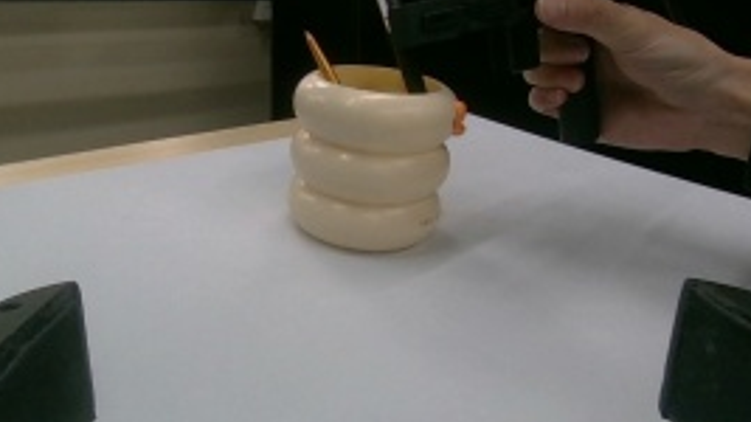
The cup measures ten centimetres across.
